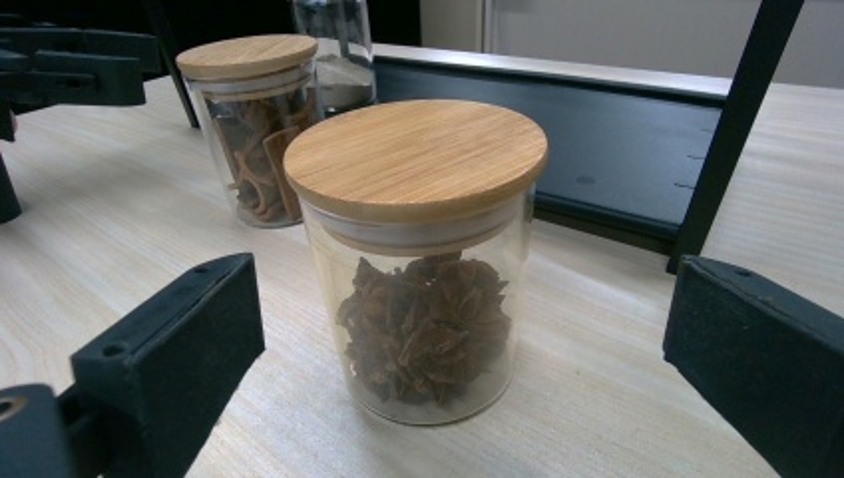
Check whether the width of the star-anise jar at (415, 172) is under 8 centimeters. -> Yep.
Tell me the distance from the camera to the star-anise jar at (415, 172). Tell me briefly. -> That's 9.8 centimeters.
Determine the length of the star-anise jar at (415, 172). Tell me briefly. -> Approximately 10.1 centimeters.
